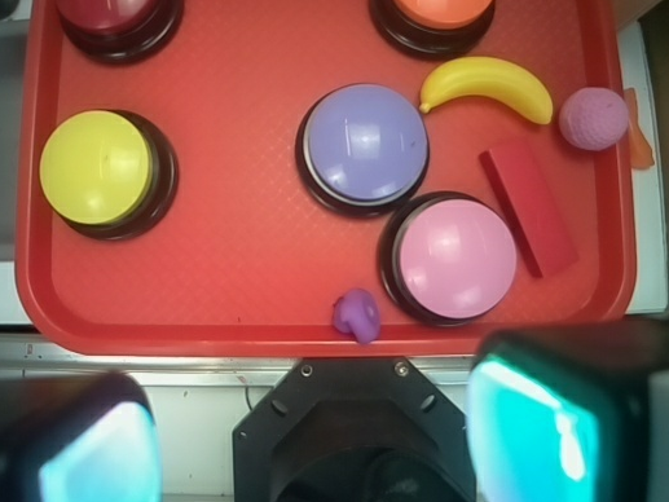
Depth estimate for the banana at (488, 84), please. 27.2 cm from the camera.
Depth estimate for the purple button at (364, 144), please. 25.4 cm from the camera.
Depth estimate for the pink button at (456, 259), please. 25.6 cm from the camera.
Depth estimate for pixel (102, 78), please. 27.9 cm from the camera.
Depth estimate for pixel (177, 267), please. 27.9 cm from the camera.
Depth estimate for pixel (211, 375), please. 28.0 cm from the camera.
